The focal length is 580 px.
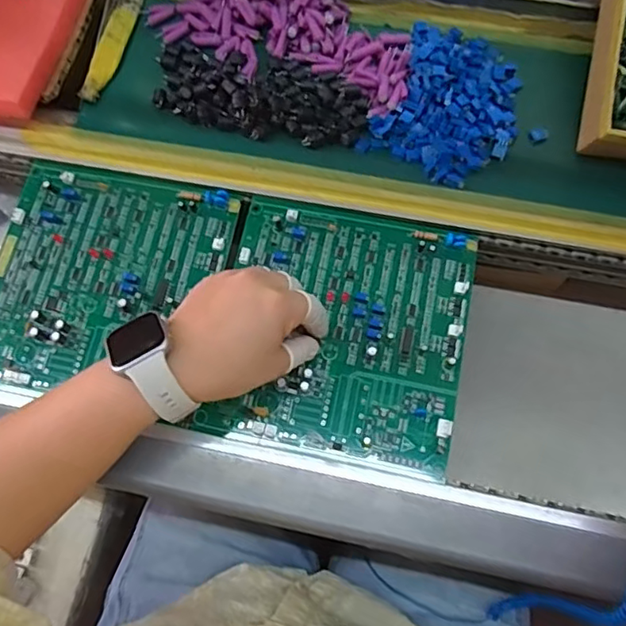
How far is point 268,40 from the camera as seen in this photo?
0.496 m

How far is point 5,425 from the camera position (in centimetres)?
32.7

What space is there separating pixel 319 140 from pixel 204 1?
0.604 feet

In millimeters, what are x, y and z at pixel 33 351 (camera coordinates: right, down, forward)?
(-209, 29, 420)

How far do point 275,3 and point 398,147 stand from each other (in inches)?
6.75

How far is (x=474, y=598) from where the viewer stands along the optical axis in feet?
1.691

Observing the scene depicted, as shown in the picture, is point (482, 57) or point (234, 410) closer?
point (234, 410)

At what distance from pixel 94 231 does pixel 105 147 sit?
6.9 cm

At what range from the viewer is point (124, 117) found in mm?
469

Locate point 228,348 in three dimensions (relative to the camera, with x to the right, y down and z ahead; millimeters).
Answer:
(-50, 21, 335)

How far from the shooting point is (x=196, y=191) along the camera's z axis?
1.499 ft

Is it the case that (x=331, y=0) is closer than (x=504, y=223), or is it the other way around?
(x=504, y=223)

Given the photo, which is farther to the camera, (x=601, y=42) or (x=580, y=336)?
(x=580, y=336)

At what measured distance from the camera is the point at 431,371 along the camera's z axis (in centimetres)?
41.6

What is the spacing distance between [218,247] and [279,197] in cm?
6.2

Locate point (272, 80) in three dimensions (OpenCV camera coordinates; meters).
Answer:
(-0.035, -0.191, 0.477)

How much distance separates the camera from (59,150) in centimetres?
47.1

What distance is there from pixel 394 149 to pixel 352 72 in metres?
0.077

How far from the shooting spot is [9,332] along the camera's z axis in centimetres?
42.5

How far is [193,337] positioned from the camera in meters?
0.334

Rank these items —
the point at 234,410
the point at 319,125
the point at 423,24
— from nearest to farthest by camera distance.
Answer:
the point at 234,410 → the point at 319,125 → the point at 423,24

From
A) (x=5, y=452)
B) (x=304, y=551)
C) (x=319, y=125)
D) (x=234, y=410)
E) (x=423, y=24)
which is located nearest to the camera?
(x=5, y=452)

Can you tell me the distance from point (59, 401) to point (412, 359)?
0.778 ft
